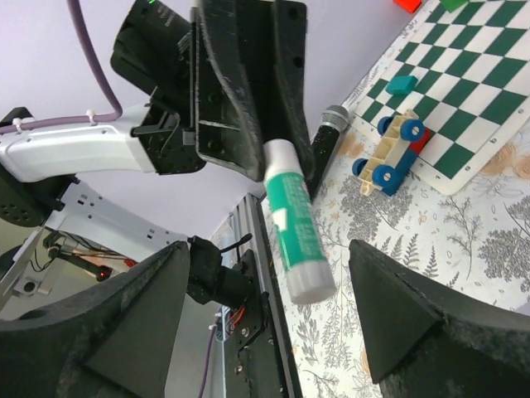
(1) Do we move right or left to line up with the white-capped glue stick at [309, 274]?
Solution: right
